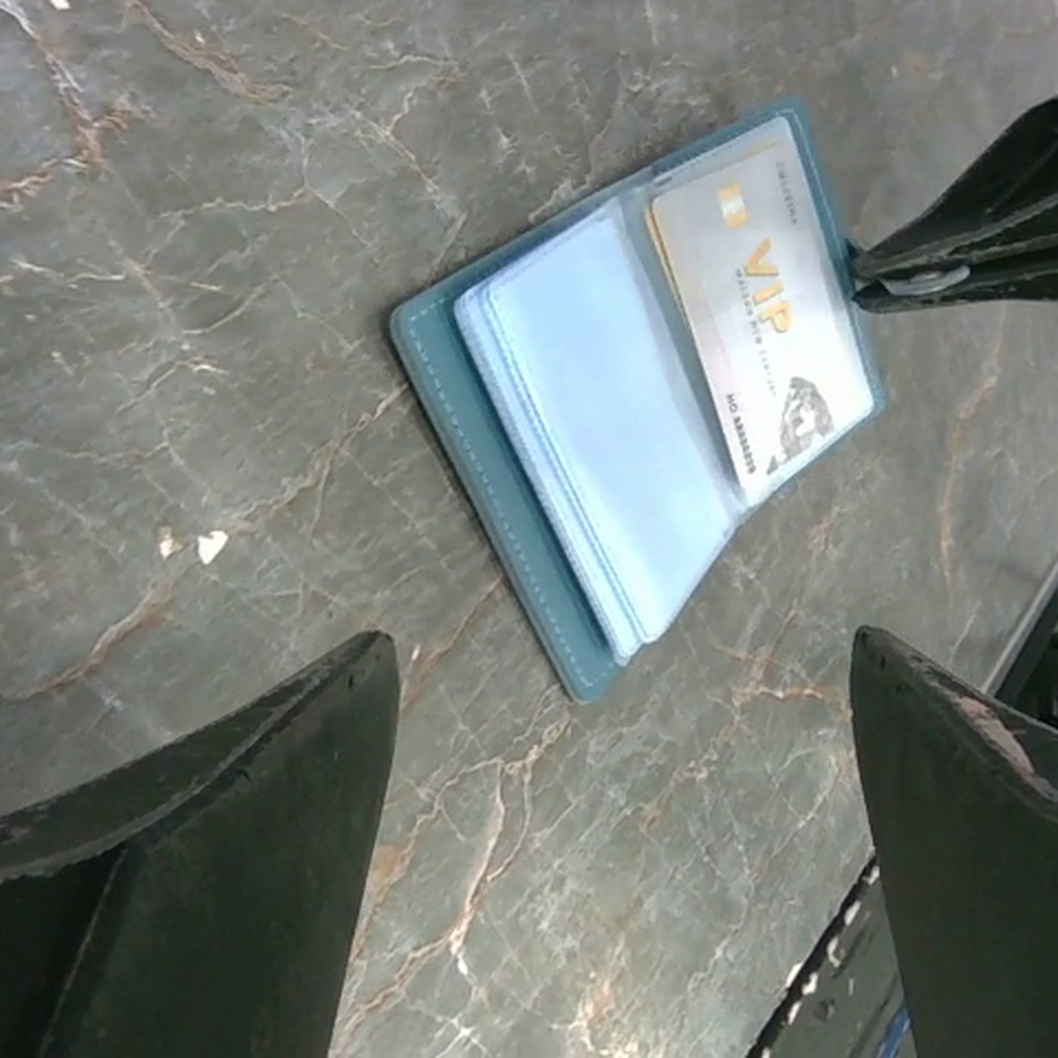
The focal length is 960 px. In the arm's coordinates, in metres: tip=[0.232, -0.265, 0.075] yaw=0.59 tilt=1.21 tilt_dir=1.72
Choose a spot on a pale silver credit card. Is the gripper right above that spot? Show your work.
Pale silver credit card: pixel (750, 265)
Going straight down, the gripper lands at: (375, 653)
Offset right in the image ≈ 0.103 m
Offset up in the image ≈ 0.108 m
Image right, in the arm's axes = (cos(yaw), sin(yaw)) = (cos(0.59), sin(0.59)) = (0.831, 0.556)
Image up, in the arm's axes = (-sin(yaw), cos(yaw)) = (-0.556, 0.831)
Move = offset right * image right + offset up * image up = 0.103 * (0.831, 0.556) + 0.108 * (-0.556, 0.831) = (0.026, 0.147) m
New position = tip + move = (0.232, -0.265) + (0.026, 0.147) = (0.258, -0.118) m
Distance to move = sqrt(0.026^2 + 0.147^2) = 0.149 m
Lined up (within 0.02 m)? 0.149 >= 0.02, so no
